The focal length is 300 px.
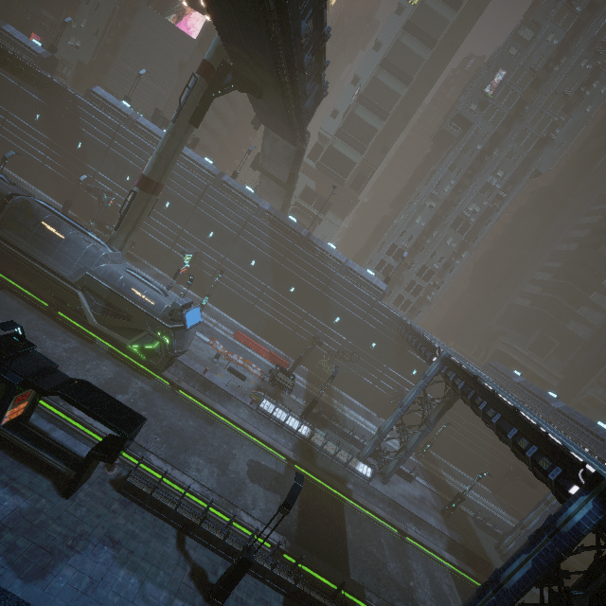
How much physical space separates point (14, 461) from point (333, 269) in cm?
3055

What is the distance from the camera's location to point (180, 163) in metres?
36.2

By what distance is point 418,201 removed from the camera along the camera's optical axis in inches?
1906

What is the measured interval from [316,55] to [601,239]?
54442mm

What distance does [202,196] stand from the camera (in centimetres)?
3578

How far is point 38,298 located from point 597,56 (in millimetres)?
72840

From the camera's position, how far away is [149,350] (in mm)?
20656

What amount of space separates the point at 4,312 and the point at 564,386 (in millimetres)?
69237

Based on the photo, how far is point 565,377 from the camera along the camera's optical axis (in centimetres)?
4991

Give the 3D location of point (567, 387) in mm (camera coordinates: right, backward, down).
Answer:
(42689, -48875, 13670)

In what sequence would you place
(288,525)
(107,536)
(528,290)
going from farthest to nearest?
1. (528,290)
2. (288,525)
3. (107,536)

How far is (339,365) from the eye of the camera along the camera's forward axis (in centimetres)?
3781

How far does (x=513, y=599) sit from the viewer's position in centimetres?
1062

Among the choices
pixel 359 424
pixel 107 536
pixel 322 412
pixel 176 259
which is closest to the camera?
pixel 107 536

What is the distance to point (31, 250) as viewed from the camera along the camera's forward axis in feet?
66.3

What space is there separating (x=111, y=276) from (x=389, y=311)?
93.1 feet

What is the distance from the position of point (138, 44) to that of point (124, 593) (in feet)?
197

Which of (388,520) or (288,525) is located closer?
(288,525)

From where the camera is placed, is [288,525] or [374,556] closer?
[288,525]

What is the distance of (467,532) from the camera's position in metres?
26.6

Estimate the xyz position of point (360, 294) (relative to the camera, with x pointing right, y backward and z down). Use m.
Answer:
(6.85, -36.25, -0.96)

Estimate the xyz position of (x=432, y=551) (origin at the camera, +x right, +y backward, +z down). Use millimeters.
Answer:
(9671, -22672, 18598)

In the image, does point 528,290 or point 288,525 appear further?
point 528,290
